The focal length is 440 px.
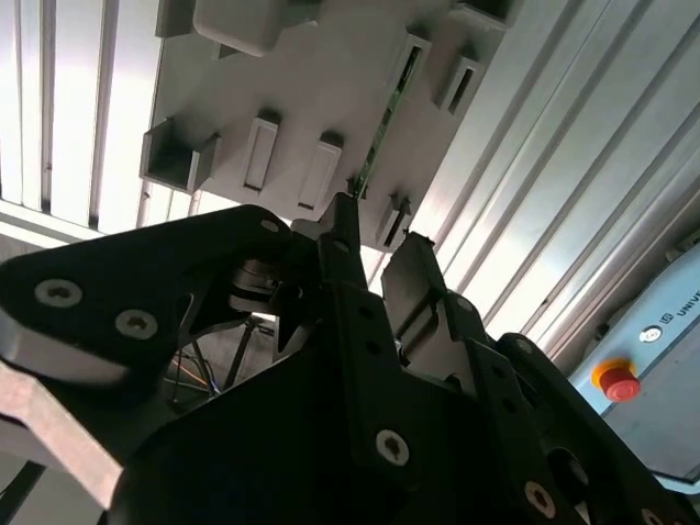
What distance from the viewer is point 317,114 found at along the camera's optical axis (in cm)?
30.5

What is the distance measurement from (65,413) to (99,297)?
0.019m

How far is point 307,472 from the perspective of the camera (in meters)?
0.064

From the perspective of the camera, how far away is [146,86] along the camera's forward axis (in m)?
0.306

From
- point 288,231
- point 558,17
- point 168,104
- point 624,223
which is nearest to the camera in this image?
point 288,231

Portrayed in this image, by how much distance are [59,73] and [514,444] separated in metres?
0.367

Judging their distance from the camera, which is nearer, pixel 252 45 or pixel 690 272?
pixel 252 45

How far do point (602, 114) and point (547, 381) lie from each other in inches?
10.50

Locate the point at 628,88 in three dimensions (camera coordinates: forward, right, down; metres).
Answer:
(0.293, 0.190, -0.119)

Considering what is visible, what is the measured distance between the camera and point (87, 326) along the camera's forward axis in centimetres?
6.7

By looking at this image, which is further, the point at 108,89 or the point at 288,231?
the point at 108,89

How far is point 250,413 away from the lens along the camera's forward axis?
2.69 inches

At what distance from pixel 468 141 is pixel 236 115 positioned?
0.552 feet

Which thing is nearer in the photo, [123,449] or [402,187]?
[123,449]

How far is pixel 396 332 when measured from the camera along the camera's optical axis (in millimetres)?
133

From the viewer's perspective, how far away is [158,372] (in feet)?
0.226

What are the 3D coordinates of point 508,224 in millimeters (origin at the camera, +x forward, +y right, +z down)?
(352, 128, -31)

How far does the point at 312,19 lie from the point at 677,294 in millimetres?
335

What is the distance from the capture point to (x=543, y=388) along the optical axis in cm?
11.0

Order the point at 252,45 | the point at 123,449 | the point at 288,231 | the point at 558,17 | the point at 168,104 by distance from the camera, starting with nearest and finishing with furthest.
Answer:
the point at 123,449, the point at 288,231, the point at 252,45, the point at 558,17, the point at 168,104

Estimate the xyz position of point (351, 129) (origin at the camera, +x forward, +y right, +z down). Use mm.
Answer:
(309, 1, -95)

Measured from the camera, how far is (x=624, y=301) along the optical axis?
384 millimetres

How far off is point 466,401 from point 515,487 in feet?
0.074
